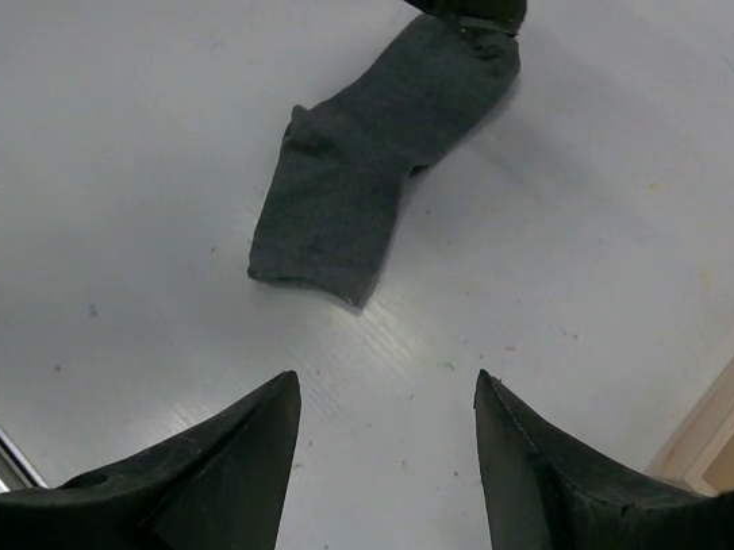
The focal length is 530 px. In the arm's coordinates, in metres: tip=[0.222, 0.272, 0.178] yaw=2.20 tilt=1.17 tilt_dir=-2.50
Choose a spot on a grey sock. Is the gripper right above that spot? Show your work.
Grey sock: pixel (353, 149)
Going straight down, the gripper lands at: (407, 437)
Offset right in the picture ≈ -0.037 m
Offset up in the picture ≈ 0.190 m
Picture right, in the arm's axes = (cos(yaw), sin(yaw)) = (cos(2.20), sin(2.20)) = (-0.589, 0.808)
Picture up, in the arm's axes = (-sin(yaw), cos(yaw)) = (-0.808, -0.589)
Move = offset right · picture right + offset up · picture up = -0.037 · (-0.589, 0.808) + 0.190 · (-0.808, -0.589) = (-0.132, -0.142) m
New position = tip + move = (0.222, 0.272) + (-0.132, -0.142) = (0.090, 0.130) m
Distance to move = √((-0.132)² + (-0.142)²) = 0.194 m
Lined up (within 0.02 m)? 0.194 ≥ 0.02, so no
